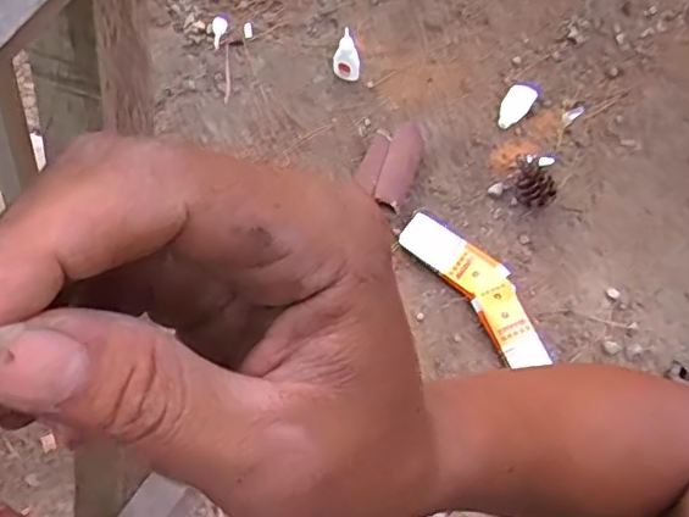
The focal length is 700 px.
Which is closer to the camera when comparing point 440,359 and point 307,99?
point 440,359

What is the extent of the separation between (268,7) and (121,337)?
0.85m

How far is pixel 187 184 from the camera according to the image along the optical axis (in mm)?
125

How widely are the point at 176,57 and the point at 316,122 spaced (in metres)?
0.20

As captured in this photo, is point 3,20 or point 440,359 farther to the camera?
point 440,359

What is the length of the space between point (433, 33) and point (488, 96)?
11.3 cm

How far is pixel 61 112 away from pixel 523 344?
1.868 feet

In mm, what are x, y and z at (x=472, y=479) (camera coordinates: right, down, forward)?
(40, 69, 216)

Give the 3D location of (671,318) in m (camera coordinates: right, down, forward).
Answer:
(0.364, 0.067, 0.774)

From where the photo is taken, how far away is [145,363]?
13.1cm

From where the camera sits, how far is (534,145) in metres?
0.82

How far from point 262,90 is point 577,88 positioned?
395 millimetres

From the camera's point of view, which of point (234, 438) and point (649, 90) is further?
point (649, 90)

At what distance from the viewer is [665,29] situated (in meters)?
0.93

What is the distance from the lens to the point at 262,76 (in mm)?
860

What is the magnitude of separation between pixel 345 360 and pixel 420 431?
0.04m

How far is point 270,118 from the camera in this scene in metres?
0.83

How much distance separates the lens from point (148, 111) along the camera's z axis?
29.6 centimetres

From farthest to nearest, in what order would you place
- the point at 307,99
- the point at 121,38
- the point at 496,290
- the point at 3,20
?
the point at 307,99, the point at 496,290, the point at 121,38, the point at 3,20

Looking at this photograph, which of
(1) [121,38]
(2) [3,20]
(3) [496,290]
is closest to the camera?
(2) [3,20]

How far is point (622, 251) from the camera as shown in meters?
0.79

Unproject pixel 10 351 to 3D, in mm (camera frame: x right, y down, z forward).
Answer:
(-55, 15, 115)

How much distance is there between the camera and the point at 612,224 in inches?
31.55
